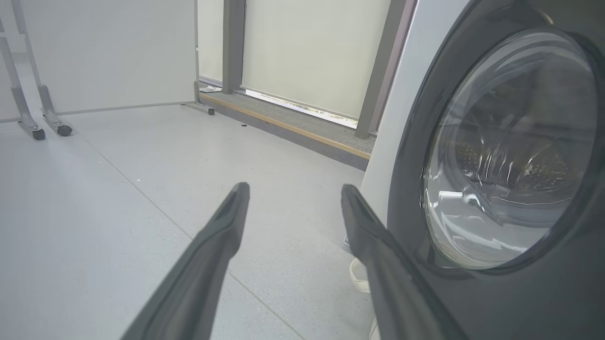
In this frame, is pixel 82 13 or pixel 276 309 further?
pixel 82 13

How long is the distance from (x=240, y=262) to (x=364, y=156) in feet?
2.79

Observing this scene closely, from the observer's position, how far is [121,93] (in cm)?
146.4

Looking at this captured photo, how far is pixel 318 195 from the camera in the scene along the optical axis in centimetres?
101.5

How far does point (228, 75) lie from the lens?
1.93 meters

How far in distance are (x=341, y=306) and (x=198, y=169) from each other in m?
0.84

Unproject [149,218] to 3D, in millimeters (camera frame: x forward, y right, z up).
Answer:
(767, -497, -175)

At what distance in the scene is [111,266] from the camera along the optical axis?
59.7 centimetres

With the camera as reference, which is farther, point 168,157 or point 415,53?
point 168,157

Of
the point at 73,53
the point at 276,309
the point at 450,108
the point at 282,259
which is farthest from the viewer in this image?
the point at 73,53

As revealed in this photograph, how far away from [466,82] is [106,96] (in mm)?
1834

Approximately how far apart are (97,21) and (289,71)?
1.15 m

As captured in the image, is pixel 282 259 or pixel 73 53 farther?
pixel 73 53

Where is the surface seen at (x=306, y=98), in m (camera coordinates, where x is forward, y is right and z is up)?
(1.705, 0.048, 0.488)

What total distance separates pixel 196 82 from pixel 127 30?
1.675 feet

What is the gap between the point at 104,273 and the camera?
1.890ft

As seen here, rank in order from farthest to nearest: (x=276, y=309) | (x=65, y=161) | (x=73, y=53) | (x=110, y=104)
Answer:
(x=110, y=104)
(x=73, y=53)
(x=65, y=161)
(x=276, y=309)

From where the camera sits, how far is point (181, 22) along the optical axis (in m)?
1.48

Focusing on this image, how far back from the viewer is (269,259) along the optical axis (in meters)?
0.68

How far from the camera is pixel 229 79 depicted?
76.57 inches

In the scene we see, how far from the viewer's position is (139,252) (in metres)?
0.65

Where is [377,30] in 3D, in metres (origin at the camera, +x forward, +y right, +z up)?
(1.279, 0.436, 0.757)

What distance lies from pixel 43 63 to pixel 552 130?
6.628 ft
